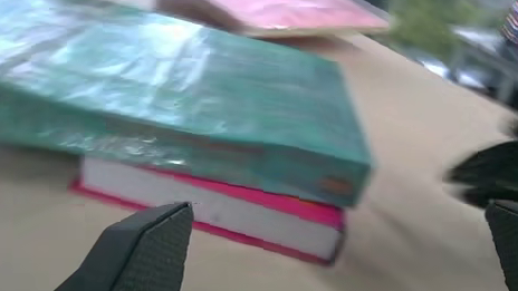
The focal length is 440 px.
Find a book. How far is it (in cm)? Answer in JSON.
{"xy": [303, 230], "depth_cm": 23.9}
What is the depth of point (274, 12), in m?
0.443
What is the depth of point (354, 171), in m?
0.234
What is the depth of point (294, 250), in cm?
24.7
